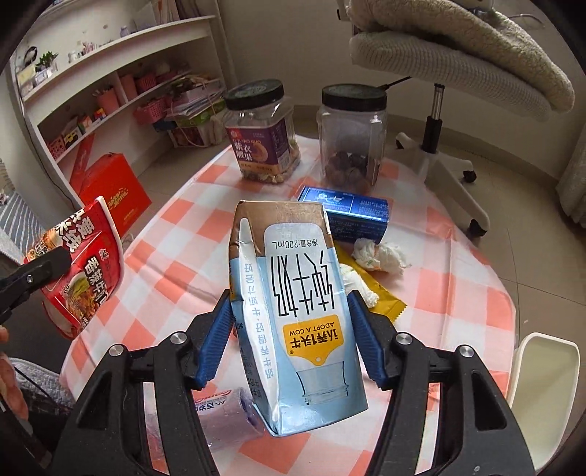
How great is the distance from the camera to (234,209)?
362mm

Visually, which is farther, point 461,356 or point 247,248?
point 247,248

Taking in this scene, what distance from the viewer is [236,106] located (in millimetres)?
281

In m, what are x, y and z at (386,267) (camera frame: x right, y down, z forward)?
(0.104, 0.031, 0.235)

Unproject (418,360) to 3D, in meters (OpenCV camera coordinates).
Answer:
(0.043, 0.042, 0.060)

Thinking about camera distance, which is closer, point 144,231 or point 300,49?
point 144,231

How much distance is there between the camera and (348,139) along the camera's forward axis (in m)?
0.282

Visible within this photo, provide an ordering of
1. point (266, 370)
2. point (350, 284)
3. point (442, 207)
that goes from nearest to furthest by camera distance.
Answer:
1. point (266, 370)
2. point (350, 284)
3. point (442, 207)

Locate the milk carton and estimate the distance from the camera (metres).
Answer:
[293,300], 0.100 metres

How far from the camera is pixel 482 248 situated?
20.56 inches

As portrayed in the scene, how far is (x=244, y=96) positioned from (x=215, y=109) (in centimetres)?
96.7

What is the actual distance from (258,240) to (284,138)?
28.0 cm

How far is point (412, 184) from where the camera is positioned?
0.349 metres

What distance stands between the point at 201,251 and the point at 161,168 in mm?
1077

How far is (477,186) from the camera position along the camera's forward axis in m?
0.685

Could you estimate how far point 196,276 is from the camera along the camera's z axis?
29.0cm

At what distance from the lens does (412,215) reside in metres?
0.303

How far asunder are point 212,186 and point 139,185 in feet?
2.137
